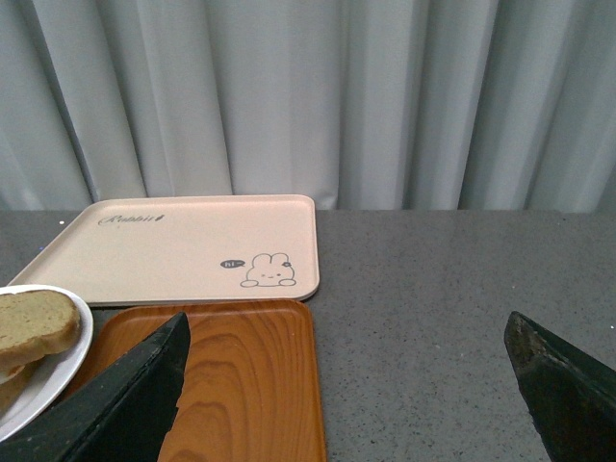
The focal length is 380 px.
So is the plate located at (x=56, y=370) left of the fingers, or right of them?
left
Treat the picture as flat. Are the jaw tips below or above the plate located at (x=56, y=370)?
above
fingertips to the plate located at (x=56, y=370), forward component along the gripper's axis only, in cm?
approximately 16.0 cm
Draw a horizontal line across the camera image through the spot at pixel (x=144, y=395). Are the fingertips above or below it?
above
